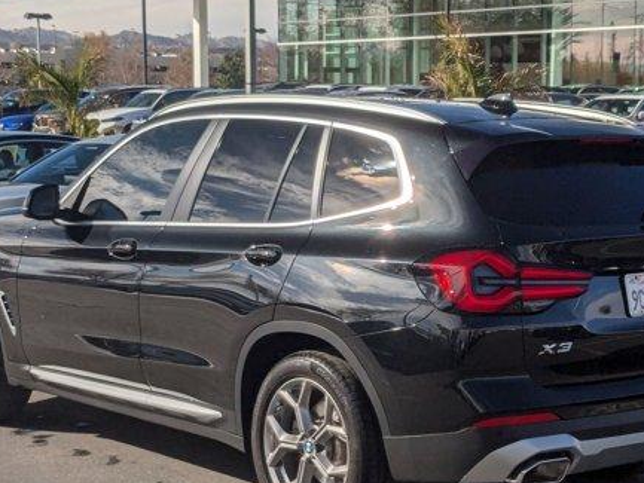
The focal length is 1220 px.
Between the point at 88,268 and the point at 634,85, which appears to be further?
the point at 634,85

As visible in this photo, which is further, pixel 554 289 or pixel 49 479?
pixel 49 479

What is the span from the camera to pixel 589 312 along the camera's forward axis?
4482 mm

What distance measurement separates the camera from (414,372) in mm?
4445

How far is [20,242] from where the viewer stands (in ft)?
21.3

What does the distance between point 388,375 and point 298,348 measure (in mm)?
619

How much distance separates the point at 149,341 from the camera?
5.63 m

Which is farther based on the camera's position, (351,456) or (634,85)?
(634,85)

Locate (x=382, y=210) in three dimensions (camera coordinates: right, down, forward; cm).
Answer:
(24, -12, 476)

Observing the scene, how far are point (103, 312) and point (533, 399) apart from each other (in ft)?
7.79

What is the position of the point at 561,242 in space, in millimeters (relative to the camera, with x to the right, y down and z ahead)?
(881, 5, 4473)

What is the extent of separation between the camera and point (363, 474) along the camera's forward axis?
4672 millimetres

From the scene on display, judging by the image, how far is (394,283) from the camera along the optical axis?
4534mm

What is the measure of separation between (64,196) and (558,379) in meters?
3.06

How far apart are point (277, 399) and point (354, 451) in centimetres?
51

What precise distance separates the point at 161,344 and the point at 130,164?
1033 mm

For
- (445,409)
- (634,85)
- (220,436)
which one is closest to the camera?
(445,409)

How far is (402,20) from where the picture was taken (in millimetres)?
53356

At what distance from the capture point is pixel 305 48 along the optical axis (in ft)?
189

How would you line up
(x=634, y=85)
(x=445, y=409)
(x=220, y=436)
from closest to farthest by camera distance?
(x=445, y=409) → (x=220, y=436) → (x=634, y=85)

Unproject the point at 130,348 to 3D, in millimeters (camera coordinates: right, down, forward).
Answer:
(-903, 504, 5756)

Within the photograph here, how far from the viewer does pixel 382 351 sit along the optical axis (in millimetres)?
4525

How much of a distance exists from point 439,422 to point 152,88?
1427 inches
